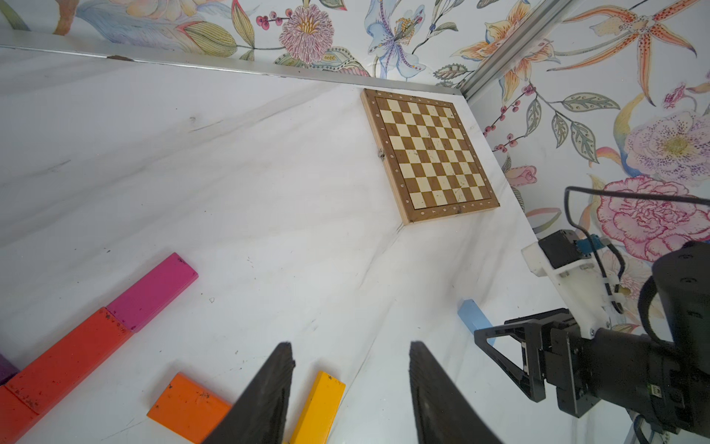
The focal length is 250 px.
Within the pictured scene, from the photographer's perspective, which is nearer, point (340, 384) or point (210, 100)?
point (340, 384)

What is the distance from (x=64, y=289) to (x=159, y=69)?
0.806 ft

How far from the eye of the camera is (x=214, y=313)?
239 millimetres

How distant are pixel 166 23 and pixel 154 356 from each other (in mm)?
364

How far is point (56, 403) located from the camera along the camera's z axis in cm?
17.5

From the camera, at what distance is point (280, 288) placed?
27.3 cm

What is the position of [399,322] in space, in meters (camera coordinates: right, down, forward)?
(0.062, 0.129, 0.323)

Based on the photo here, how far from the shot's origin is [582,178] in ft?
1.707

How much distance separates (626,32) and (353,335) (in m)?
0.672

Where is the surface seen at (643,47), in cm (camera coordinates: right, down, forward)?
(50.6, -27.3, 43.0)

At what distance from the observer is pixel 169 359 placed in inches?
8.41

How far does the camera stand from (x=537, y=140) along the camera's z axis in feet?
1.887

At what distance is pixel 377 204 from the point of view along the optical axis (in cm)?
37.7

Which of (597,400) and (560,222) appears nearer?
(597,400)

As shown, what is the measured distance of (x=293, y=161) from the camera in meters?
0.338

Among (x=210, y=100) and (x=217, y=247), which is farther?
(x=210, y=100)

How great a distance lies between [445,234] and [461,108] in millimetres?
334
